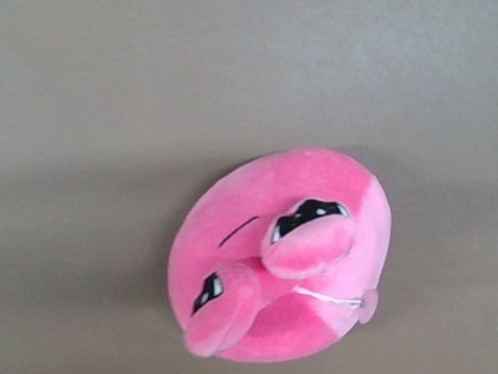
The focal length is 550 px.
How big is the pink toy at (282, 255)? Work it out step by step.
Actual size ≈ 16.7 cm
Opposite edges: (170, 255), (385, 255)
Size in the image = 385 - 170 = 215 px
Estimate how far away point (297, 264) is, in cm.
31.2
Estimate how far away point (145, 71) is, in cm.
47.7
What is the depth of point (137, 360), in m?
0.54
